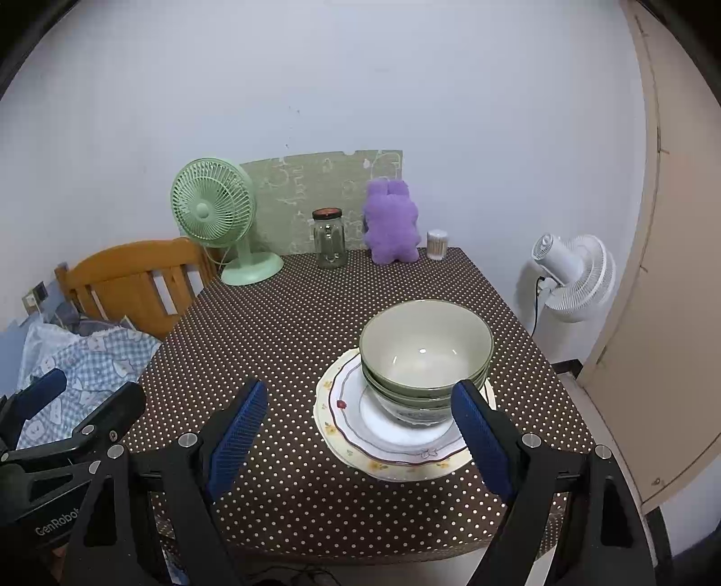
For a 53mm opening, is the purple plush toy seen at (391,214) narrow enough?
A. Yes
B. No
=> B. No
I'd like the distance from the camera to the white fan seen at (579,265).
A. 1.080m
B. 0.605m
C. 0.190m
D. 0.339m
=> B. 0.605m
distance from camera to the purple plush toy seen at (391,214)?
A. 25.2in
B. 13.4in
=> A. 25.2in
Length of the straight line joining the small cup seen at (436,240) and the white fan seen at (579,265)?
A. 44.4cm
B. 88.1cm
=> A. 44.4cm
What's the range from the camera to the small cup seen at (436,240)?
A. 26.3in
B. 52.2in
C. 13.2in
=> A. 26.3in
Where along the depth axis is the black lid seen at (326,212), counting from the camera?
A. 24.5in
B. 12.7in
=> A. 24.5in
